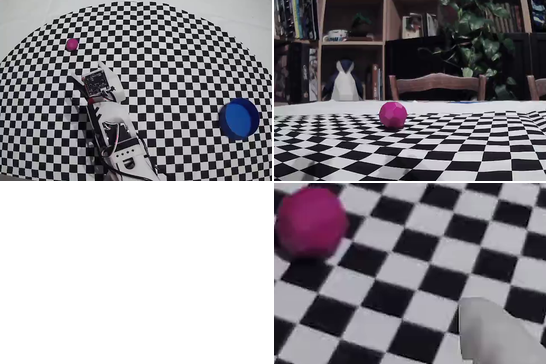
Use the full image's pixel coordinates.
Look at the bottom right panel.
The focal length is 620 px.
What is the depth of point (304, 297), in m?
0.271
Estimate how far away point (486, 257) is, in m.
0.299
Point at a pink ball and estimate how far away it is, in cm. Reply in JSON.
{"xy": [311, 221], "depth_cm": 27.2}
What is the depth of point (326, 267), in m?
0.287
